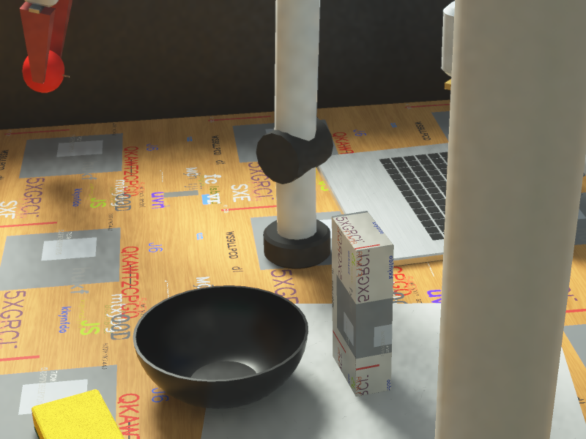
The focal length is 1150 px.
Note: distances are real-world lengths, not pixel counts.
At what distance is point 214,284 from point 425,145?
0.518m

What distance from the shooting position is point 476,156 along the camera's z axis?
0.656 metres

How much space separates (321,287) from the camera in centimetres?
143.5

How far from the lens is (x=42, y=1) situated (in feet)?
5.117

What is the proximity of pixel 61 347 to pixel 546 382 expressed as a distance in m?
0.720

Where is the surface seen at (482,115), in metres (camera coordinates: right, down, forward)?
(0.105, -0.058, 0.639)

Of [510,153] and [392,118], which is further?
[392,118]

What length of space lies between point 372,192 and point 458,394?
0.889m

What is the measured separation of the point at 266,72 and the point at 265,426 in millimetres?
861

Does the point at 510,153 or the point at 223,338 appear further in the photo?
the point at 223,338

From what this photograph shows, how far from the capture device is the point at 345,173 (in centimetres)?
170.1

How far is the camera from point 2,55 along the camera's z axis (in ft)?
6.073

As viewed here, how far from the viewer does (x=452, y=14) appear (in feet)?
3.226

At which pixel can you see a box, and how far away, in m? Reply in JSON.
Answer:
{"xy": [362, 302], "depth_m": 1.177}

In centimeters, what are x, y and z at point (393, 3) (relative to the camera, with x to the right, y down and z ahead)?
(16.5, -35.4, 189.0)

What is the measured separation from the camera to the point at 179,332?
1293 millimetres

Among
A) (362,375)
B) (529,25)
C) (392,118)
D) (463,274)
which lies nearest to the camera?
(529,25)

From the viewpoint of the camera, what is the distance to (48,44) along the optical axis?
1.608m
